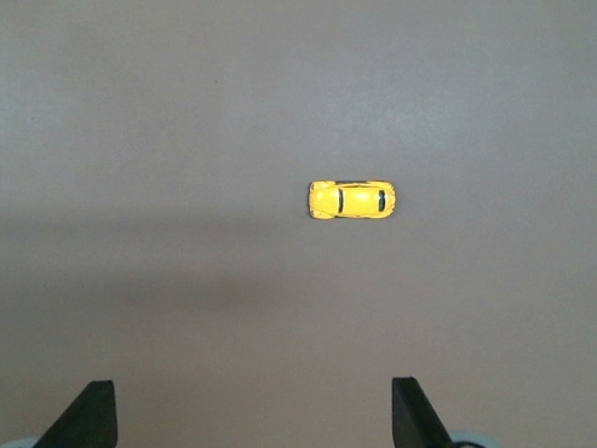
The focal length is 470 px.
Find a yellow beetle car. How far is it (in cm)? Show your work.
Position in the image: (354, 200)
Opposite edges: (309, 199), (395, 199)
Size in pixels = 395 − 309 = 86 px
Actual size ≈ 10.3 cm
Depth = focal length × actual size / size in pixels = 470 × 10.3 / 86 = 56.3 cm
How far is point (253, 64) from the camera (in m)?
0.584
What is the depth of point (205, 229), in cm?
61.0
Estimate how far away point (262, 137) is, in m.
0.594
